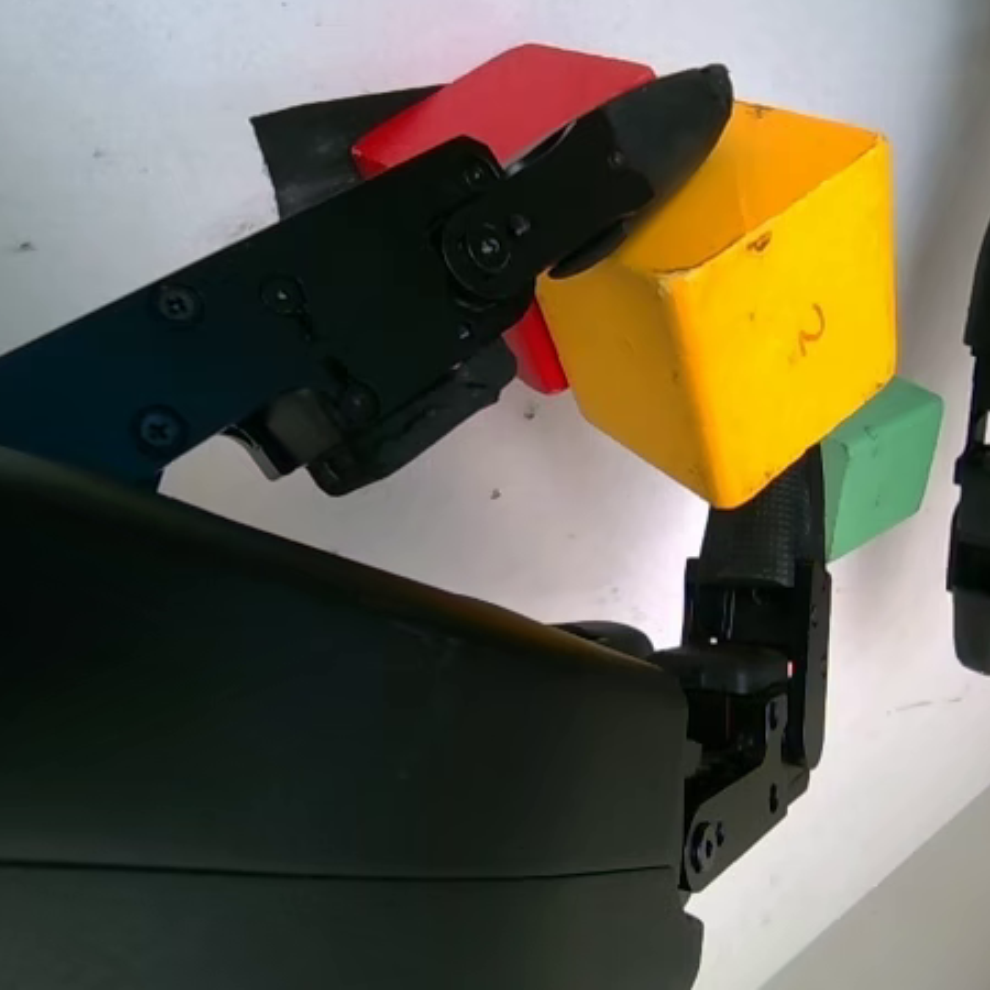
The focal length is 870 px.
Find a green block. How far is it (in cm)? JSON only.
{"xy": [881, 452], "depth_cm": 27.1}
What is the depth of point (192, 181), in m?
0.165
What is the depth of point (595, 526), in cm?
28.1
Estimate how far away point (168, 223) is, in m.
0.165
